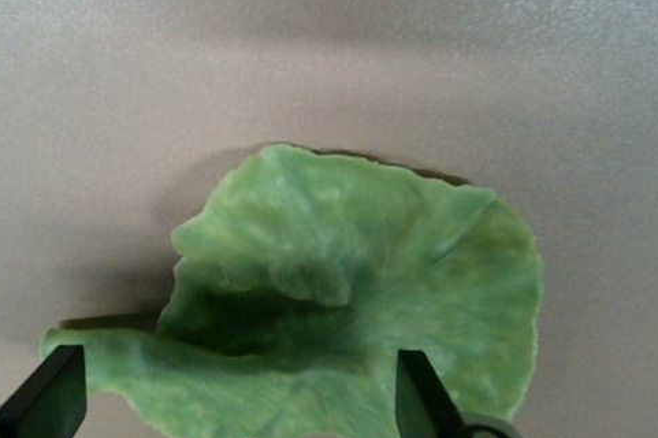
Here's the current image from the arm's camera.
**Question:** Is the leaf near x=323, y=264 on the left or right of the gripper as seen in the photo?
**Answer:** Right

